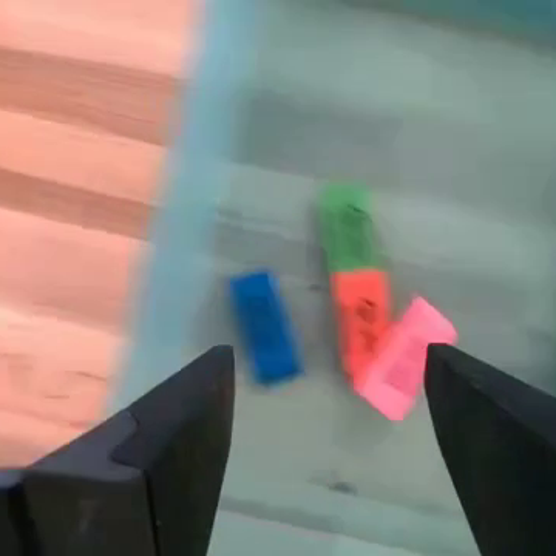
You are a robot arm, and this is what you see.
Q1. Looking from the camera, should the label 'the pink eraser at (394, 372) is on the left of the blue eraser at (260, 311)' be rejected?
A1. yes

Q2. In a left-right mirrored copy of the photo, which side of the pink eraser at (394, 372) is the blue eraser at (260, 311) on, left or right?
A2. right

